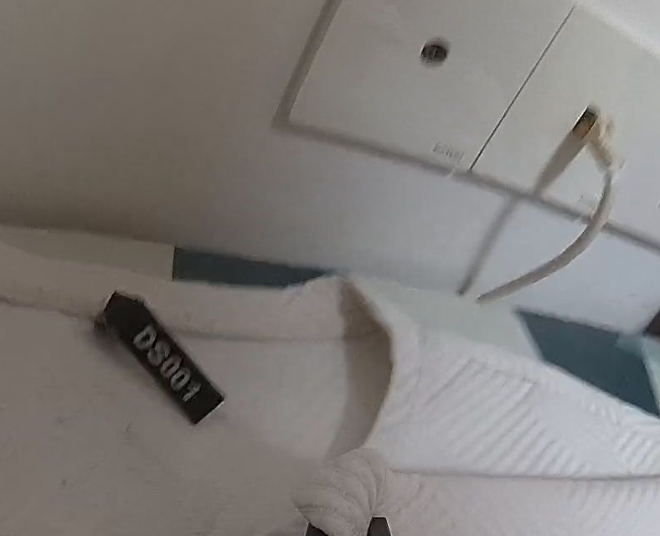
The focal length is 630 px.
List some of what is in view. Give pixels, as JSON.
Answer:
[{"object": "white cable", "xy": [605, 198]}]

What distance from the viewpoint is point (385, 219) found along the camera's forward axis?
0.272 m

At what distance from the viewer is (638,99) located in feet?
0.819

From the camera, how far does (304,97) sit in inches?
8.82

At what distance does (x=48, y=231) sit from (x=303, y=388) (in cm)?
11.5

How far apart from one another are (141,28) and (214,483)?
5.82 inches

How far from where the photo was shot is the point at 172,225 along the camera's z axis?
24.8 centimetres

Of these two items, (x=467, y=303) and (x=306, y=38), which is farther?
(x=467, y=303)

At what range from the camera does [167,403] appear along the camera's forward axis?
0.592 ft

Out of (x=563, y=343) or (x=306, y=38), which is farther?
(x=563, y=343)

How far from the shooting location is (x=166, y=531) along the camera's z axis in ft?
0.489

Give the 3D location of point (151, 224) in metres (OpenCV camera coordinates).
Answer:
(-0.072, -0.019, 0.245)

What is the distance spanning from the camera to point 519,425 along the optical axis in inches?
9.41

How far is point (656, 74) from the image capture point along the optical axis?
24.2 cm

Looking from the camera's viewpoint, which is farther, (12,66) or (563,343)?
(563,343)

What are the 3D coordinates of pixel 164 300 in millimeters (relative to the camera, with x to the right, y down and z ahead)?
(-57, 10, 210)

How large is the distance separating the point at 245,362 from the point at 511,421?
11.0cm

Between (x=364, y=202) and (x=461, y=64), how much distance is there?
0.072 m
